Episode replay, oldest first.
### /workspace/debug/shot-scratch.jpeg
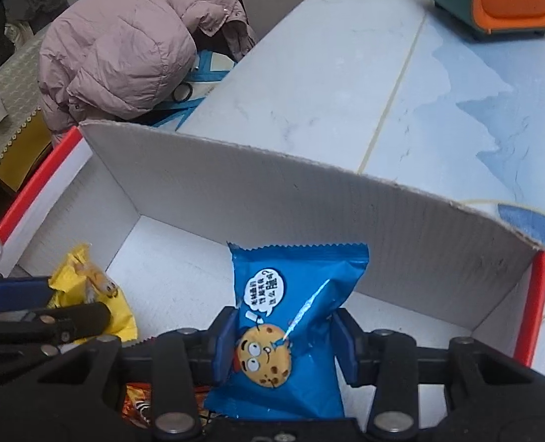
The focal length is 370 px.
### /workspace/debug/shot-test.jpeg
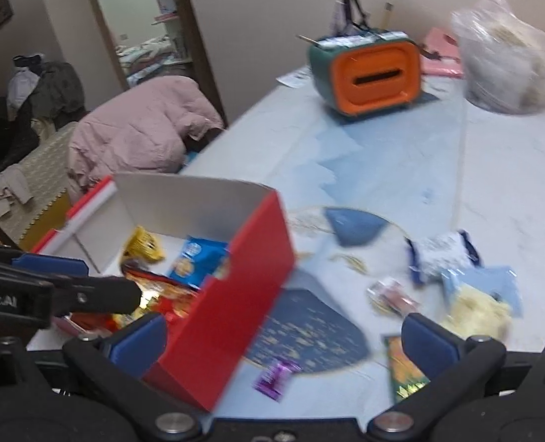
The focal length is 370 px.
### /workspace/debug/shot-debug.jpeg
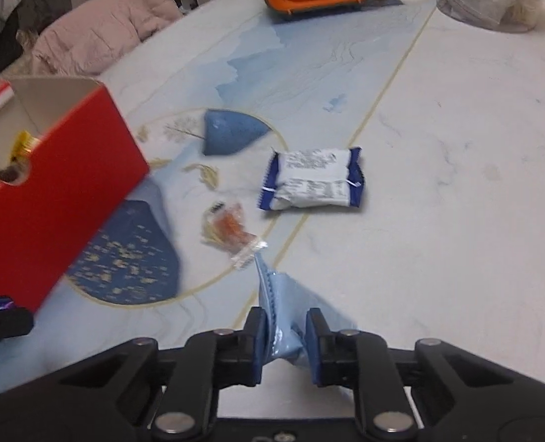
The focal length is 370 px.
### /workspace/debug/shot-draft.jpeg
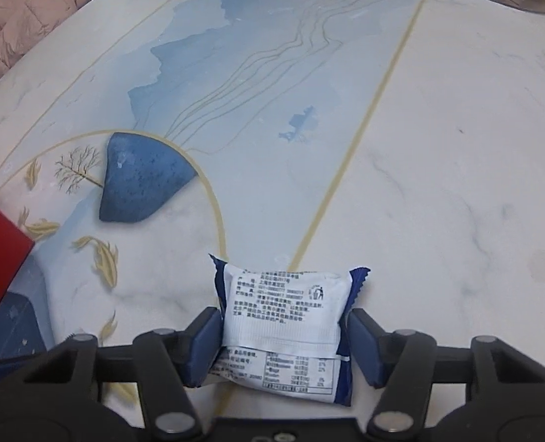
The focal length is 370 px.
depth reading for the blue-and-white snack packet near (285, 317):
145 mm.
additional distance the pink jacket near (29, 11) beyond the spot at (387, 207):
486 mm.
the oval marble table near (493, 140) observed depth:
217 mm.
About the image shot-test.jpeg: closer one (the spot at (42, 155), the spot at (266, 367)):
The spot at (266, 367).
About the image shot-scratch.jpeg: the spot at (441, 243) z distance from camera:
152 mm.
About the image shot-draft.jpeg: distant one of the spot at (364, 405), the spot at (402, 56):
The spot at (402, 56).
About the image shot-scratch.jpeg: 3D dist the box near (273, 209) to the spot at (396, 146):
153 mm.
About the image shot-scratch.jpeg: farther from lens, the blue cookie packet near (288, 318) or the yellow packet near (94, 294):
The yellow packet.
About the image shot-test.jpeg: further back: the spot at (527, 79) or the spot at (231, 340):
The spot at (527, 79).
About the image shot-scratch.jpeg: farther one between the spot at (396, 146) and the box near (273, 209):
The spot at (396, 146).
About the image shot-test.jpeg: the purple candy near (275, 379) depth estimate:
322 mm.
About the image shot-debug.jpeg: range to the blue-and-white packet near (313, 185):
286 mm.
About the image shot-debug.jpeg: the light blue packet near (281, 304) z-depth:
146 mm.
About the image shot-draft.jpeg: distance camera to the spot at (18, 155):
282 mm.
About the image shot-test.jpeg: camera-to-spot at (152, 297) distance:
363 mm.
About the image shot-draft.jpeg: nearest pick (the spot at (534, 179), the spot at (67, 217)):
The spot at (534, 179).
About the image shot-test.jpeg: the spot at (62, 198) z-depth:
1755 mm.
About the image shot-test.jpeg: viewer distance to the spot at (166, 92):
1157 mm.
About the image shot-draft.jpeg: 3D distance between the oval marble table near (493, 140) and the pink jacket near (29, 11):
1036 mm.
